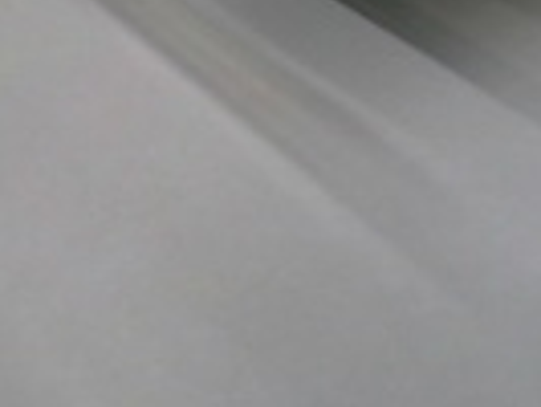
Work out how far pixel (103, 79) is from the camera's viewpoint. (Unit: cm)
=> 19.2 cm
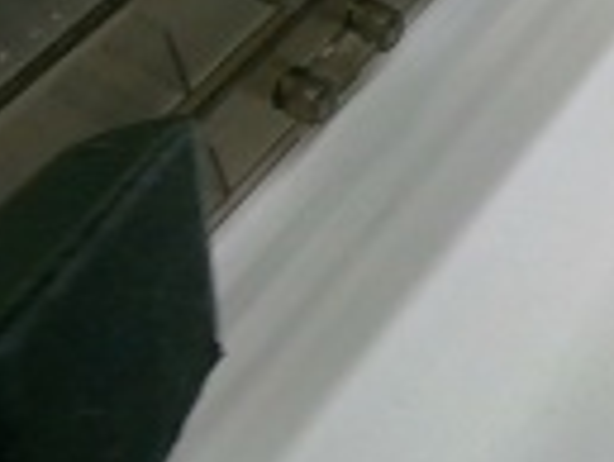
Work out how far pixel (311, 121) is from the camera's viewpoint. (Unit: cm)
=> 24.0 cm
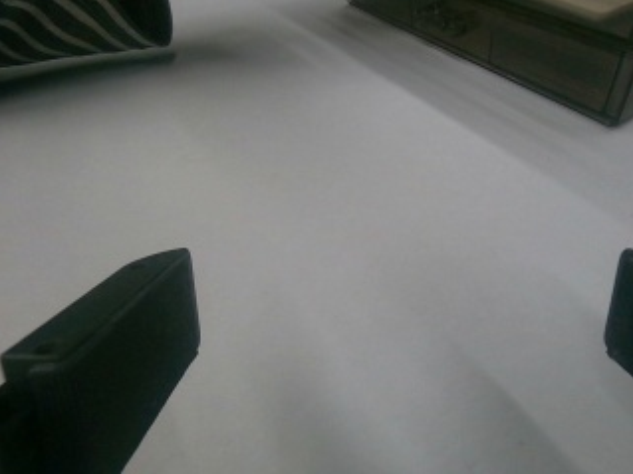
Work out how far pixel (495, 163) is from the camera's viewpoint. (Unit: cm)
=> 18.3 cm
